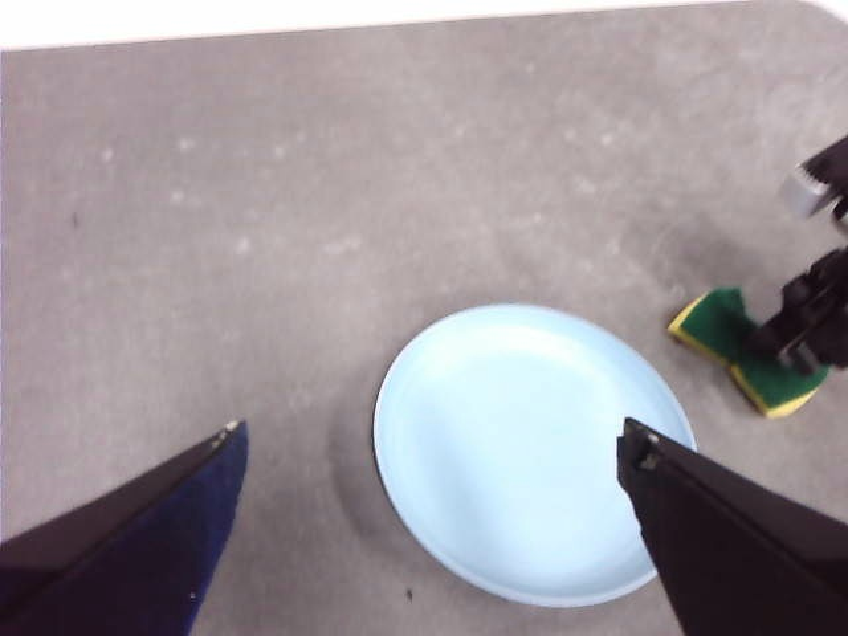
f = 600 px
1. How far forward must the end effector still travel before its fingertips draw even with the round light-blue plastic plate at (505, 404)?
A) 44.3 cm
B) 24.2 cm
B
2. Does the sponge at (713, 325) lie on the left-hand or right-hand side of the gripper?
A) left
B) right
B
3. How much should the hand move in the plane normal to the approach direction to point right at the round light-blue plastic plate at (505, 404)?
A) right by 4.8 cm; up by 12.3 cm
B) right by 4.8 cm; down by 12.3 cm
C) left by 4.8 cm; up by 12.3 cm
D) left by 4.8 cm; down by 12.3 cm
B
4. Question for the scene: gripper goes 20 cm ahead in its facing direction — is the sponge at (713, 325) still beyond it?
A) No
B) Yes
B
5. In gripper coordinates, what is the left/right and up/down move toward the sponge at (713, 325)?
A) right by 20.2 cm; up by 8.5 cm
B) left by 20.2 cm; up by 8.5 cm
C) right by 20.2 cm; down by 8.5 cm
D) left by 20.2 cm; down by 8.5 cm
C
